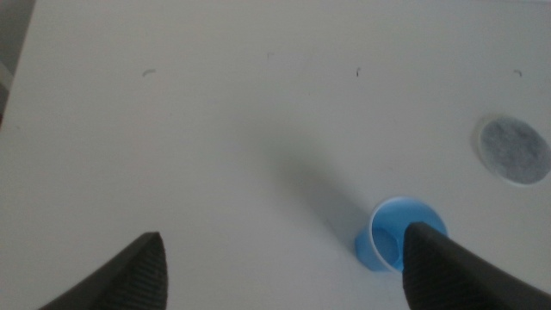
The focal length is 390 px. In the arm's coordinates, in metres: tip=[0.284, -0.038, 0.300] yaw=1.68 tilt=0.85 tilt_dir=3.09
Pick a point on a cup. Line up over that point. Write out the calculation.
Cup: pixel (395, 241)
Spot straight below the gripper: below the image
Offset right in the image ≈ 0.161 m
Offset up in the image ≈ 0.072 m
Image right, in the arm's axes = (cos(yaw), sin(yaw)) = (cos(1.68), sin(1.68)) = (-0.109, 0.994)
Image up, in the arm's axes = (-sin(yaw), cos(yaw)) = (-0.994, -0.109)
Move = offset right × image right + offset up × image up = 0.161 × (-0.109, 0.994) + 0.072 × (-0.994, -0.109) = (-0.089, 0.152) m
New position = tip + move = (0.284, -0.038) + (-0.089, 0.152) = (0.195, 0.114) m
Distance to move = √((-0.089)² + 0.152²) = 0.176 m
Lined up before moving (within 0.02 m)? 0.176 ≥ 0.02, so no
